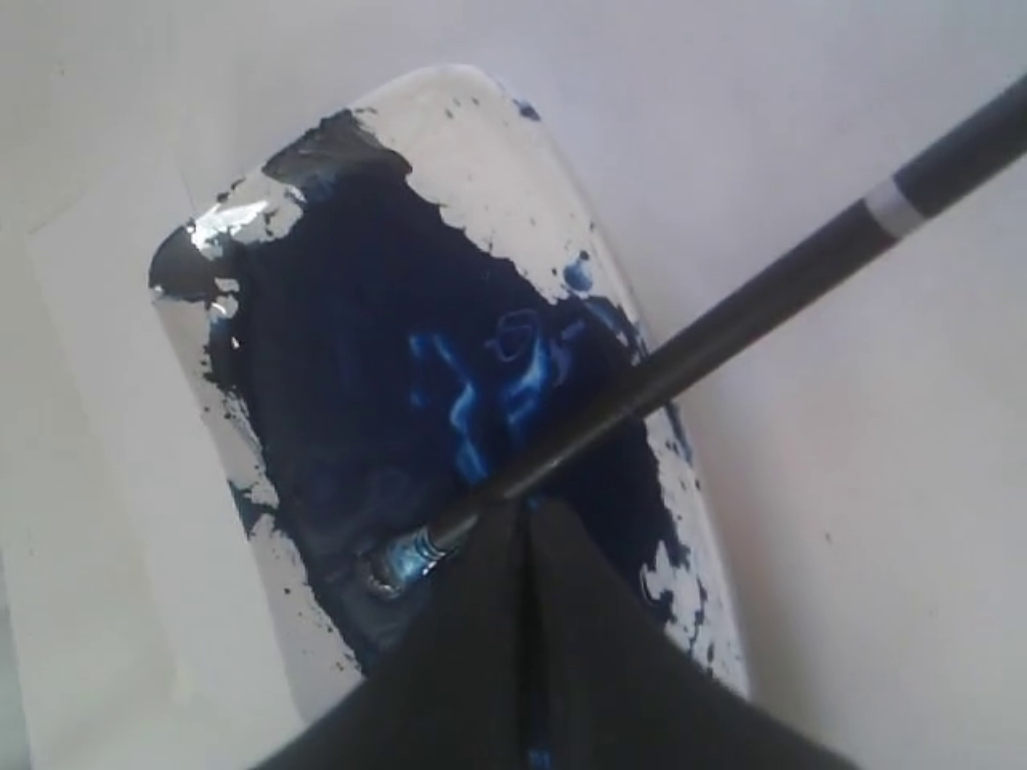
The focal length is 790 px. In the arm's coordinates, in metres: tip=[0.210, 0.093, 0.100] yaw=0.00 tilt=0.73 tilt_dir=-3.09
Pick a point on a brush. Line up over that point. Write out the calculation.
Brush: pixel (722, 329)
Where the gripper would land: (780, 388)
Error right in the image ≈ -0.009 m
Error up in the image ≈ 0.017 m
Image right, in the arm's axes = (cos(yaw), sin(yaw)) = (cos(0.00), sin(0.00)) = (1.000, 0.000)
Image up, in the arm's axes = (-sin(yaw), cos(yaw)) = (0.000, 1.000)
Move = error right × image right + error up × image up = -0.009 × (1.000, 0.000) + 0.017 × (0.000, 1.000) = (-0.009, 0.017) m
Goal = tip + move = (0.210, 0.093) + (-0.009, 0.017) = (0.201, 0.110) m
Distance to move = √((-0.009)² + 0.017²) = 0.019 m
Lined up already (within 0.02 m)? 0.019 < 0.02, so yes
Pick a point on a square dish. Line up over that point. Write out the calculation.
Square dish: pixel (482, 145)
Where the gripper would land: (780, 388)
Error right in the image ≈ -0.087 m
Error up in the image ≈ 0.047 m
Image right, in the arm's axes = (cos(yaw), sin(yaw)) = (cos(0.00), sin(0.00)) = (1.000, 0.000)
Image up, in the arm's axes = (-sin(yaw), cos(yaw)) = (0.000, 1.000)
Move = error right × image right + error up × image up = -0.087 × (1.000, 0.000) + 0.047 × (0.000, 1.000) = (-0.087, 0.047) m
Goal = tip + move = (0.210, 0.093) + (-0.087, 0.047) = (0.123, 0.140) m
Distance to move = √((-0.087)² + 0.047²) = 0.099 m
Lined up already (within 0.02 m)? 0.099 ≥ 0.02, so no
